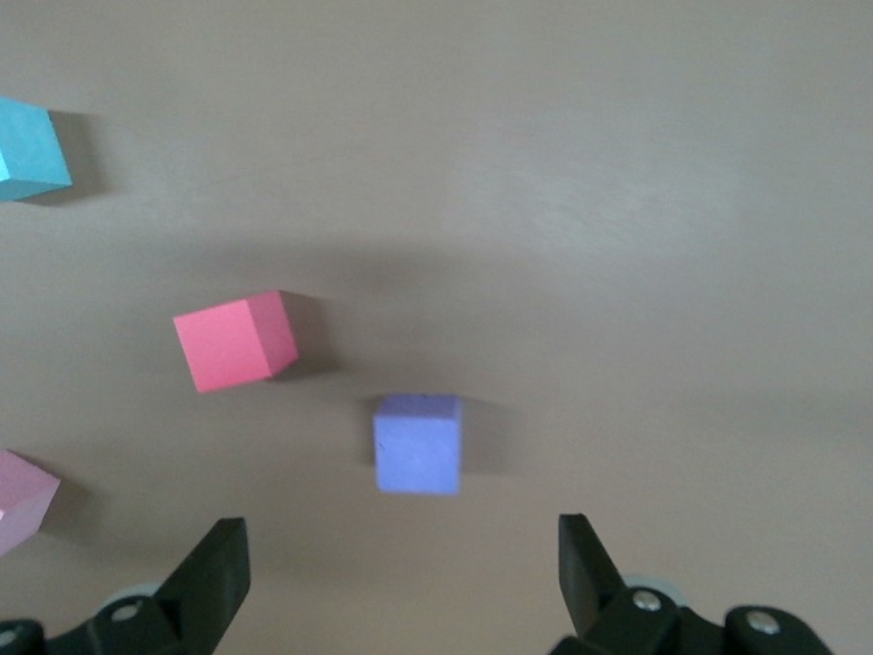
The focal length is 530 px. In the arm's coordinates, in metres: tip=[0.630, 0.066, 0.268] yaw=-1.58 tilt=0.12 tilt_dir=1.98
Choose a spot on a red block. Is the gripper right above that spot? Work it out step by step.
Red block: at (238, 341)
Going straight down, the gripper lands at: (460, 349)
Error right in the picture ≈ -0.154 m
Error up in the picture ≈ 0.017 m
Picture right, in the arm's axes = (cos(yaw), sin(yaw)) = (cos(-1.58), sin(-1.58)) = (-0.009, -1.000)
Picture up, in the arm's axes = (-sin(yaw), cos(yaw)) = (1.000, -0.009)
Move = error right * picture right + error up * picture up = -0.154 * (-0.009, -1.000) + 0.017 * (1.000, -0.009) = (0.018, 0.154) m
Goal = tip + move = (0.630, 0.066) + (0.018, 0.154) = (0.648, 0.220) m
Length of the move = sqrt(0.018^2 + 0.154^2) = 0.155 m
Lined up (within 0.02 m)? 0.155 >= 0.02, so no
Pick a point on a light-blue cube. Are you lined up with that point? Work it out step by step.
Light-blue cube: at (416, 429)
Going straight down, the gripper lands at: (460, 349)
Error right in the picture ≈ -0.028 m
Error up in the picture ≈ -0.046 m
Picture right, in the arm's axes = (cos(yaw), sin(yaw)) = (cos(-1.58), sin(-1.58)) = (-0.009, -1.000)
Picture up, in the arm's axes = (-sin(yaw), cos(yaw)) = (1.000, -0.009)
Move = error right * picture right + error up * picture up = -0.028 * (-0.009, -1.000) + (-0.046) * (1.000, -0.009) = (-0.046, 0.028) m
Goal = tip + move = (0.630, 0.066) + (-0.046, 0.028) = (0.584, 0.094) m
Length of the move = sqrt((-0.046)^2 + 0.028^2) = 0.054 m
Lined up (within 0.02 m)? 0.054 >= 0.02, so no
